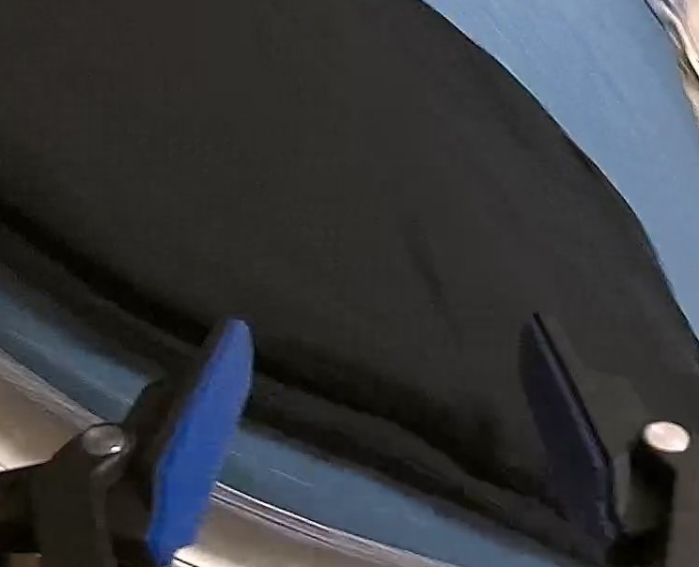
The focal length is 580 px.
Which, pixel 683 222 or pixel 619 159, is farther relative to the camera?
pixel 683 222

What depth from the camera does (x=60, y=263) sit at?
0.467 feet

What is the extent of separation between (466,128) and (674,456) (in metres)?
0.240

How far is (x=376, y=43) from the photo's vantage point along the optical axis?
0.252 metres

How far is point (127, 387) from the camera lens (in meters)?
0.150

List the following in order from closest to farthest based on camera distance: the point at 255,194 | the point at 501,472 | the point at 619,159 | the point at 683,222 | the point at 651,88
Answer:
the point at 255,194 → the point at 501,472 → the point at 619,159 → the point at 683,222 → the point at 651,88

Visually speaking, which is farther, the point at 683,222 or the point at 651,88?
the point at 651,88

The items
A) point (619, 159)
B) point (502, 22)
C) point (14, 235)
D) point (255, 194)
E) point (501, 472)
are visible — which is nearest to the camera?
point (14, 235)

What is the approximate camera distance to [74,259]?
0.142m

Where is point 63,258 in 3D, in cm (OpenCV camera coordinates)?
(-7.6, -0.4, 14.2)

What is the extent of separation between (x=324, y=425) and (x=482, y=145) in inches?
6.84

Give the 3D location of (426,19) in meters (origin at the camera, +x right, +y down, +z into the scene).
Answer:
(0.042, -0.147, 0.300)

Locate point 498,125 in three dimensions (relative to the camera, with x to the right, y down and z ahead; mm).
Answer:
(85, -89, 316)

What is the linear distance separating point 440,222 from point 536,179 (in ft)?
0.397

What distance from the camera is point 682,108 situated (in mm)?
1146

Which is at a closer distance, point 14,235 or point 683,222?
point 14,235

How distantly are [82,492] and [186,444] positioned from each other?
19mm

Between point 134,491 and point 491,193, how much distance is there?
0.797 ft

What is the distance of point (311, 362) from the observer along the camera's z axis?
0.182 meters

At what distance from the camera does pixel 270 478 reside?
17.4cm

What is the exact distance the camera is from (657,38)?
124.1 centimetres

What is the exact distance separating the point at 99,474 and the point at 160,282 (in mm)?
87

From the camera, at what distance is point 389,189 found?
22.2cm
